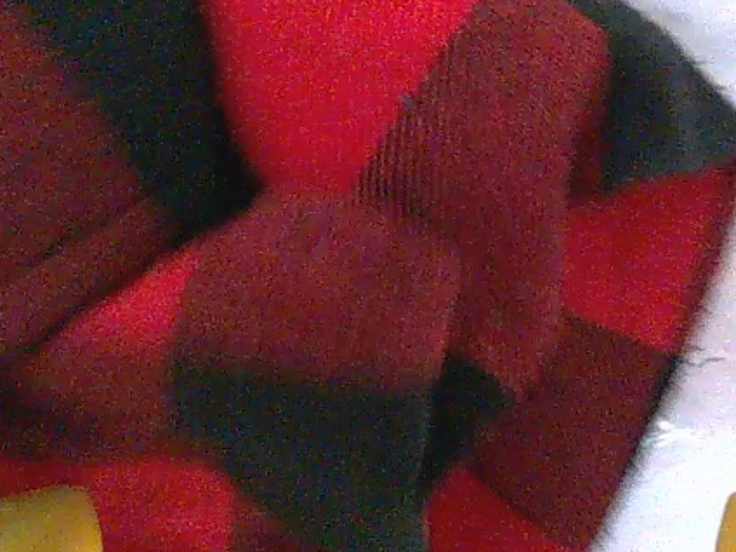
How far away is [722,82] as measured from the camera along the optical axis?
3.96 inches

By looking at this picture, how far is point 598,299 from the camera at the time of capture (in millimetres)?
102

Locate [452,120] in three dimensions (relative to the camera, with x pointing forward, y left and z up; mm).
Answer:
(79, -10, 18)

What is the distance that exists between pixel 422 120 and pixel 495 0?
0.055 feet

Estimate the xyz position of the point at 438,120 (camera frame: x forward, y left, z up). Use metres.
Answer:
(0.079, -0.008, 0.018)

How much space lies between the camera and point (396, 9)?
0.079 m

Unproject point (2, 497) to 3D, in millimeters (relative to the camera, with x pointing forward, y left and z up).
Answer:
(91, 47, -28)

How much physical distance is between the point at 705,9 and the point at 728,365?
2.27 inches

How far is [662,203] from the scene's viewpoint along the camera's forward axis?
9.6 centimetres

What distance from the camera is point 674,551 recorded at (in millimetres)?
124

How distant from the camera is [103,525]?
9.5 cm

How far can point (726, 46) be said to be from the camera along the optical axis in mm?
99

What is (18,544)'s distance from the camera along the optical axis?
7.9 cm

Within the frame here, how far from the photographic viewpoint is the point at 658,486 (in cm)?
12.1
